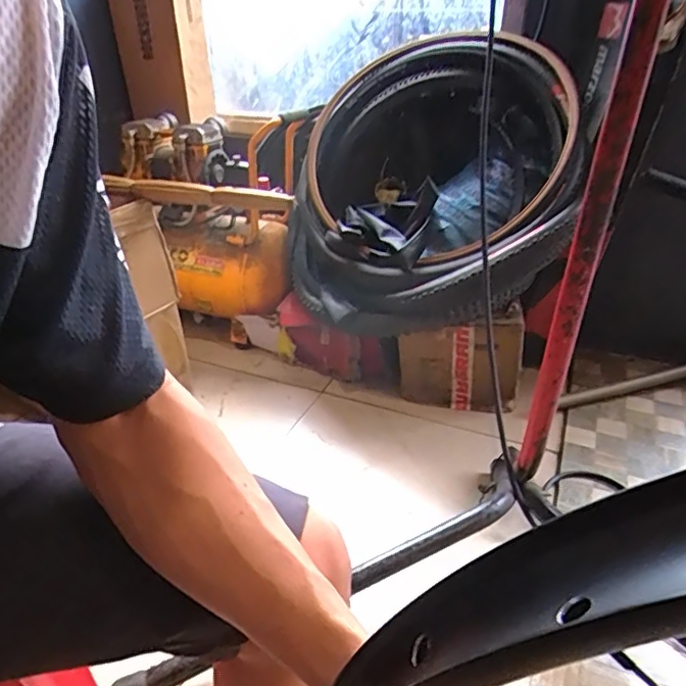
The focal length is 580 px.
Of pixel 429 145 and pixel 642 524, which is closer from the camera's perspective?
pixel 642 524

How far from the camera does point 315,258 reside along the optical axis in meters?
1.490

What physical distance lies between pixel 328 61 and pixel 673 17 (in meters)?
0.893

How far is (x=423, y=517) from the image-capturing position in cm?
112.4

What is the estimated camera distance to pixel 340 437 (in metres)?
1.370

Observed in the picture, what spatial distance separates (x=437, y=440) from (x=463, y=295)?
13.53 inches

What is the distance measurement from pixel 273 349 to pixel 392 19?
959 mm

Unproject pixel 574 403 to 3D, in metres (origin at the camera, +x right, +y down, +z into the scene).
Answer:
(0.575, 0.151, 1.440)

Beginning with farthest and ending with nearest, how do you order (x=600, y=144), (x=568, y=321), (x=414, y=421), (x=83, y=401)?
(x=414, y=421) → (x=568, y=321) → (x=600, y=144) → (x=83, y=401)

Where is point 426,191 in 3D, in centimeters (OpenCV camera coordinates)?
(20.0, -36.4, 139.0)

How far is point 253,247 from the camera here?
4.996 feet

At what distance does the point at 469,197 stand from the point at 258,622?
118.1 cm

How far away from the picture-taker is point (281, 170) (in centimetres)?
158.8

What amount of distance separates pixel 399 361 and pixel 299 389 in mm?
276

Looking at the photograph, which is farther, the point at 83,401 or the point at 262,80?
the point at 262,80

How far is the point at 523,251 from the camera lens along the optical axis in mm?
1224

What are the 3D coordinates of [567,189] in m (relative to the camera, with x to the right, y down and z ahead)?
(0.464, -0.318, 1.198)

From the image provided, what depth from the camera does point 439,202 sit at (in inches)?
54.40

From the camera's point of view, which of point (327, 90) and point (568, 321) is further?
point (327, 90)

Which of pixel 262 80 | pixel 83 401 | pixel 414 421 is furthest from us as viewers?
pixel 262 80

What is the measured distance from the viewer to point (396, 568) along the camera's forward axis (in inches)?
36.19

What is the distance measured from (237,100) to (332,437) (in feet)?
4.144

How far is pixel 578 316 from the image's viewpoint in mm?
837
